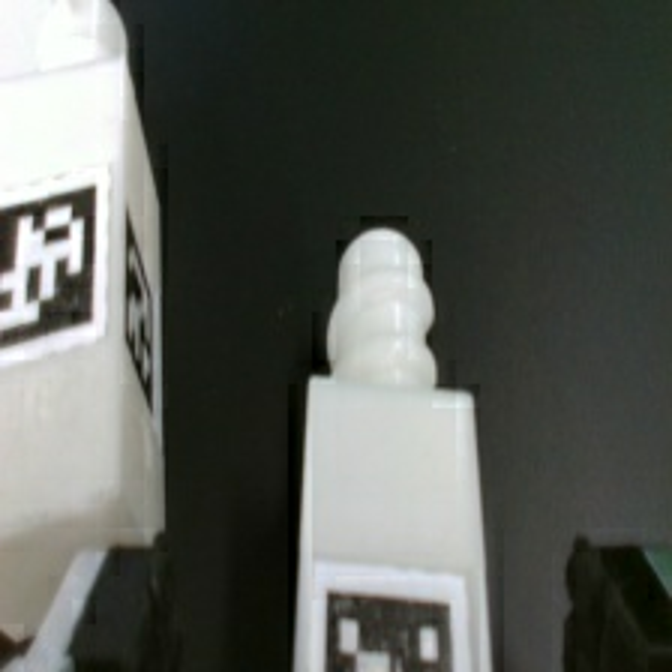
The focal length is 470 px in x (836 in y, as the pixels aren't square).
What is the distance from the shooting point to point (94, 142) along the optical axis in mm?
101

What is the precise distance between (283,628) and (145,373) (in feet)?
0.14

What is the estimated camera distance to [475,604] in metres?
0.07

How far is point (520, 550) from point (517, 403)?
22 mm

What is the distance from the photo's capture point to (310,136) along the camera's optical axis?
146mm

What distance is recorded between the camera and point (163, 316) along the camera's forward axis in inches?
4.85

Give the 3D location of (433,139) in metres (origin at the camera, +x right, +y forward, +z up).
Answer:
(0.029, 0.149, 0.034)

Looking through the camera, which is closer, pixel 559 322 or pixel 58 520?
pixel 58 520

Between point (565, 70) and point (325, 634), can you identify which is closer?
point (325, 634)

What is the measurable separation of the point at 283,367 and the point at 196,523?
2.9 cm

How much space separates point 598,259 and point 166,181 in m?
0.12

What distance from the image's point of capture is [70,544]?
80 millimetres

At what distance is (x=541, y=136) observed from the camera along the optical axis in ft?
0.50

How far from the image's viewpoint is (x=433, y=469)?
79 millimetres

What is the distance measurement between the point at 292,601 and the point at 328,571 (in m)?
0.03

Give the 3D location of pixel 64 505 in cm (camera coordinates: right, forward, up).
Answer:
(-4.4, 7.5, -1.5)

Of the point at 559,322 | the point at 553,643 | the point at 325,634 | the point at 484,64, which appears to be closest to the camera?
the point at 325,634

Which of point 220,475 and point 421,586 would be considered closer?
point 421,586

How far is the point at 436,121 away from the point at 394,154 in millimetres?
17

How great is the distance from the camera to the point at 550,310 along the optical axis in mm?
131

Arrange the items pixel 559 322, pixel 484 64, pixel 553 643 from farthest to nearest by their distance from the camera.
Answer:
pixel 484 64
pixel 559 322
pixel 553 643

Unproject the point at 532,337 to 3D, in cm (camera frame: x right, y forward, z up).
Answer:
(5.1, 12.7, -0.1)

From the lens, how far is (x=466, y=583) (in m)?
0.07
